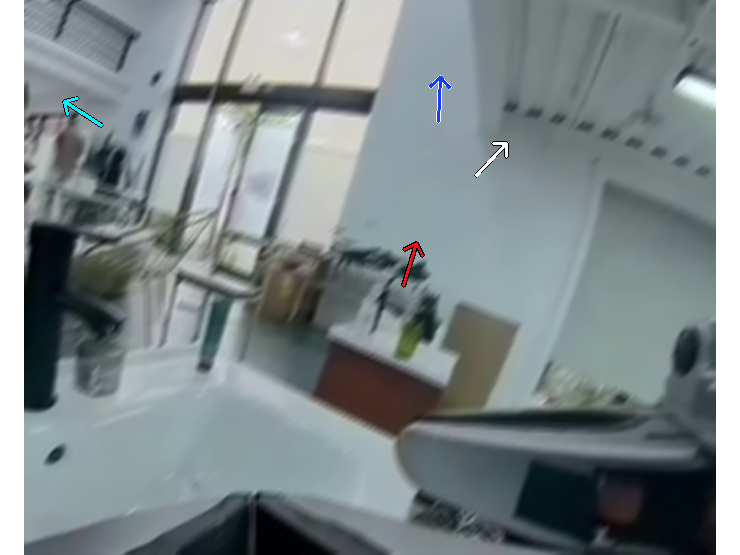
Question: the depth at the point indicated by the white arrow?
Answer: 3.63 m.

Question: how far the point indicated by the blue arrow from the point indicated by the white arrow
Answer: 0.93 m.

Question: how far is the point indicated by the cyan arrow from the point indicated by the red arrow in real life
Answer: 5.30 m.

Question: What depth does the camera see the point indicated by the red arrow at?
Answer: 3.71 m.

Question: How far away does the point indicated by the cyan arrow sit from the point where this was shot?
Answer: 3.97 m.

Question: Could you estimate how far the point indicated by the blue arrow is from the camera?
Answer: 3.72 m.

